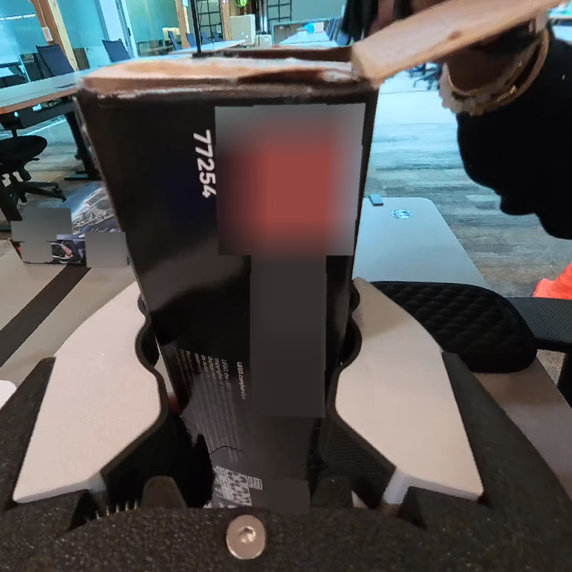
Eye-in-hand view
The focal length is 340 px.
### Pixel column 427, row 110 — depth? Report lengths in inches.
approx. 175.7 in

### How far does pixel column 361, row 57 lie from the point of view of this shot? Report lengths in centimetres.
approx. 7.3 cm

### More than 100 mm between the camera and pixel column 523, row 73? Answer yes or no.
yes

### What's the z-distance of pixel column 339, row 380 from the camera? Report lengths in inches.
approx. 3.2 in

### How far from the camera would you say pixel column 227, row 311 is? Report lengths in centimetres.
approx. 8.4 cm

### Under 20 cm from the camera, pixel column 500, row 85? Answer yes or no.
no

